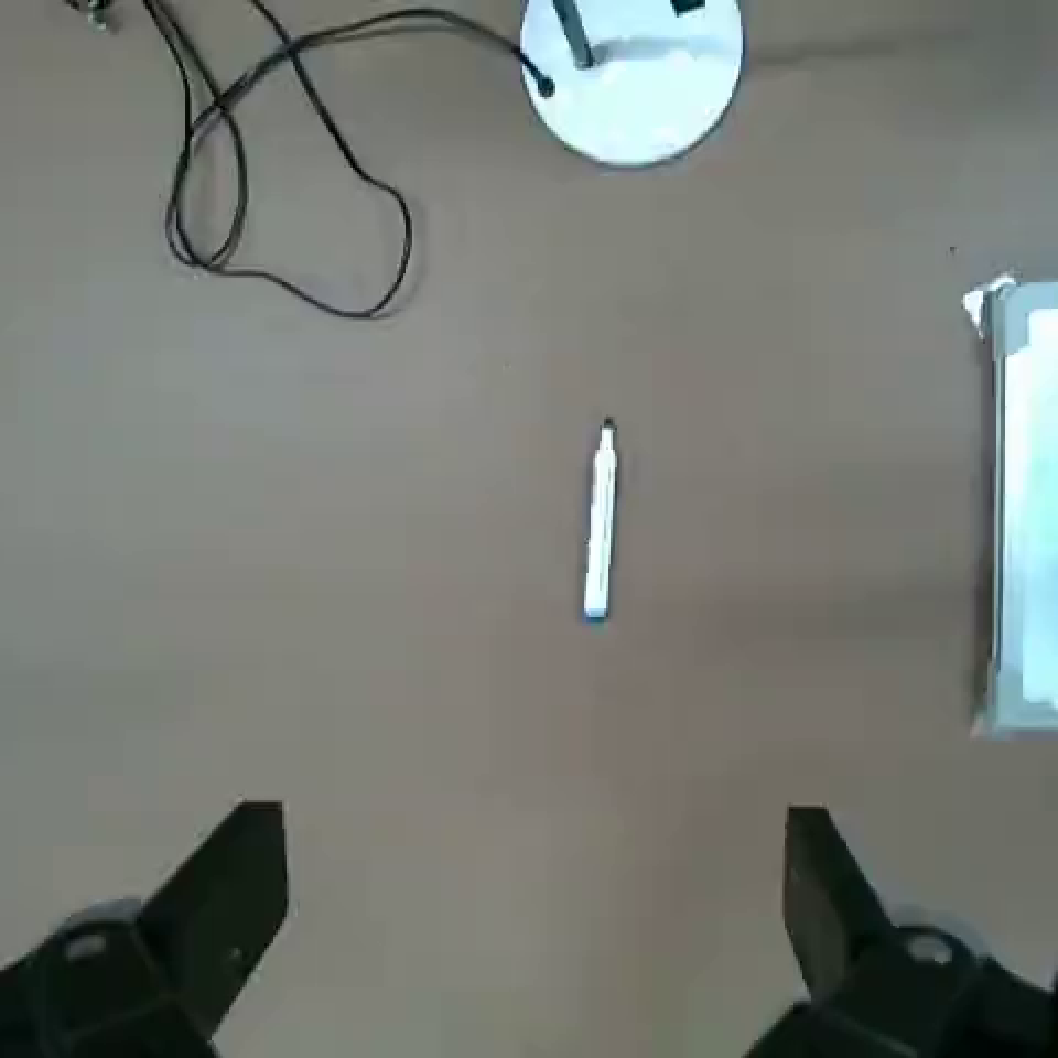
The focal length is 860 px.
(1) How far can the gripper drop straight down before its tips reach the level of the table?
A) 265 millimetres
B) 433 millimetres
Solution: B) 433 millimetres
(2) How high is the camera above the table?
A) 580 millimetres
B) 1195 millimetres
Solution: A) 580 millimetres
